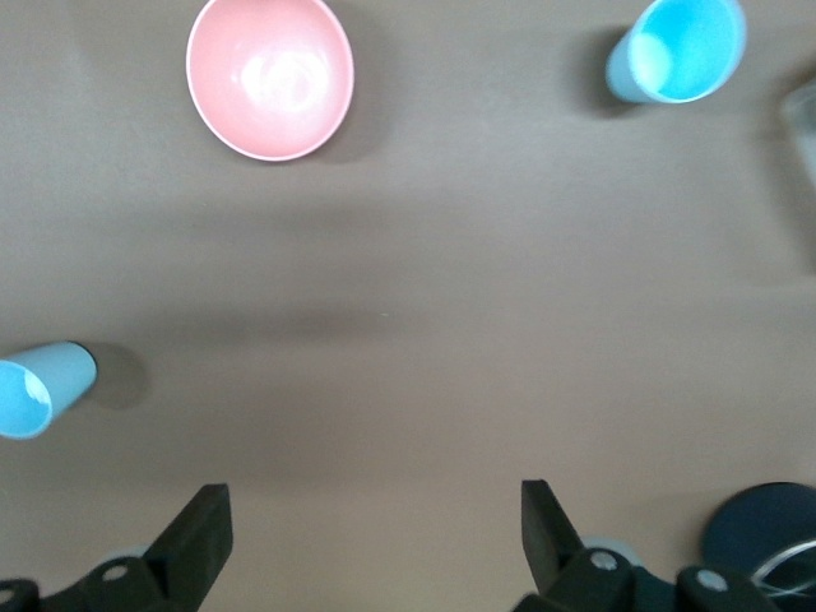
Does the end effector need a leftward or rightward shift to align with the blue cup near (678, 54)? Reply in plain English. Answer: right
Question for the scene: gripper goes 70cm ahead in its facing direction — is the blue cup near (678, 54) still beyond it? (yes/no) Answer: no
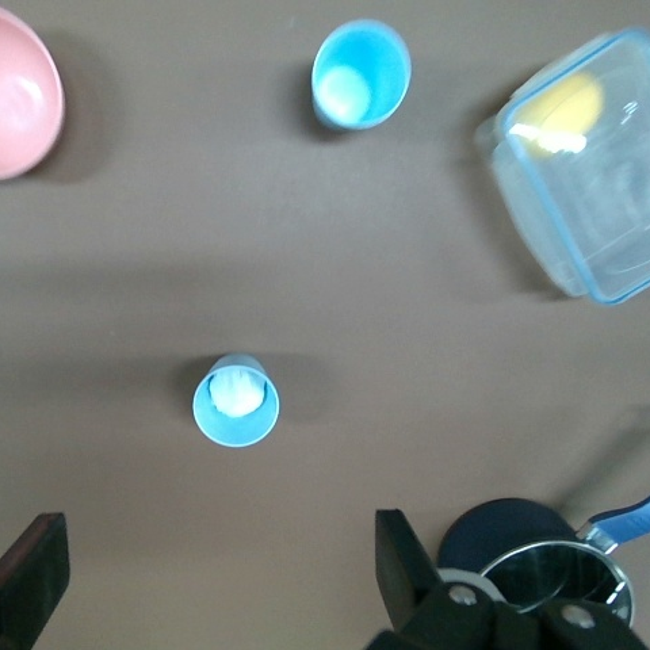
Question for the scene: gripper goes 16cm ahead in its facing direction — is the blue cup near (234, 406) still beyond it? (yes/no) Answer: yes
